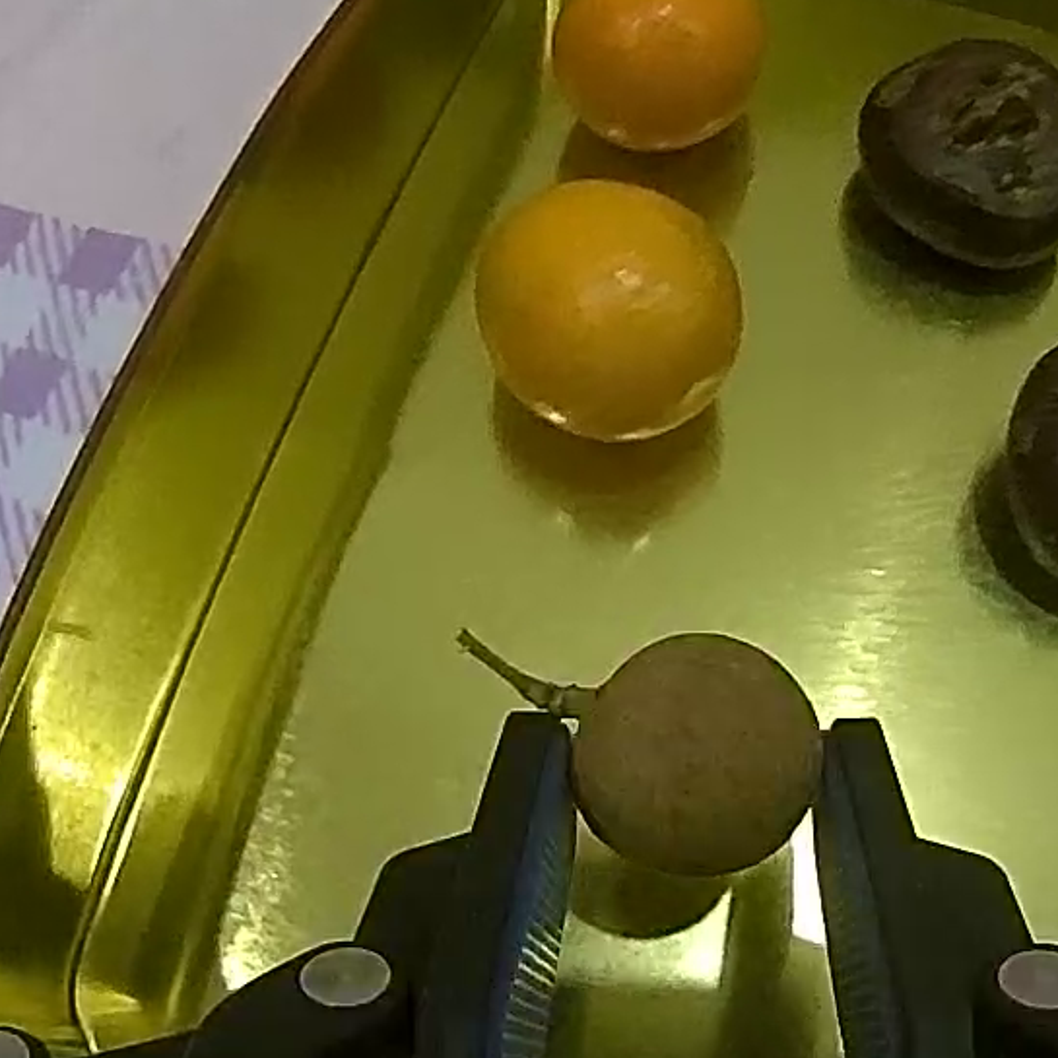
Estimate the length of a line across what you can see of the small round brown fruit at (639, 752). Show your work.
Actual size ≈ 2.1 cm
Endpoints: (639, 651), (639, 864)
Apparent size = 864 - 651 = 213 px
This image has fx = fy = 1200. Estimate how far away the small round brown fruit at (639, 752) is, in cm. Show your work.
Depth = focal length * actual size / apparent size = 1200 * 2.1 / 213 = 11.8 cm
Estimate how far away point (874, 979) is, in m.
0.081
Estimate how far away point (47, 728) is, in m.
0.121
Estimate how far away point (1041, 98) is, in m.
0.189
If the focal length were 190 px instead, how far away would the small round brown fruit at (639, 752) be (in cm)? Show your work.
Depth = focal length * actual size / apparent size = 190 * 2.1 / 213 = 1.9 cm
